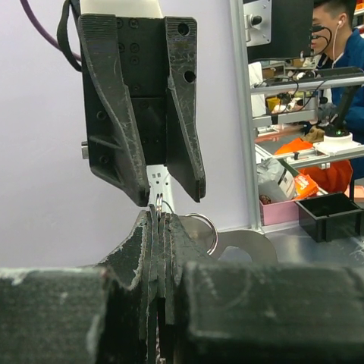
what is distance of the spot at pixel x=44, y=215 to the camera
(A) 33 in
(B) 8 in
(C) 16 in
A
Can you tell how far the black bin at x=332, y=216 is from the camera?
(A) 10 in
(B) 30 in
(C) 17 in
B
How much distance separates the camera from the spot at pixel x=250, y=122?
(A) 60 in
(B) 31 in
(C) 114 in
B
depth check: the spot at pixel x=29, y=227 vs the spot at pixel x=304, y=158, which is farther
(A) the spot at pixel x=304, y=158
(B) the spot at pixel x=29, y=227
A
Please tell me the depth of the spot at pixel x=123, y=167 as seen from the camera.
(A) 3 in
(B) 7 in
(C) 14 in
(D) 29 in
B
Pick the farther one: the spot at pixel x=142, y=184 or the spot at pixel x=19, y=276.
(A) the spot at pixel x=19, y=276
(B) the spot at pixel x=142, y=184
B
